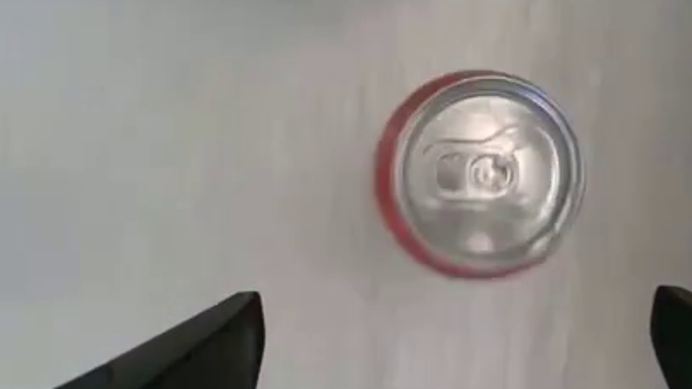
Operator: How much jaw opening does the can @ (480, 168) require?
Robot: 10.3 cm.
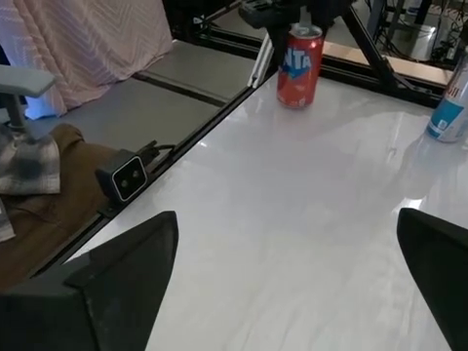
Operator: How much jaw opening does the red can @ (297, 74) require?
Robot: 5.8 cm.
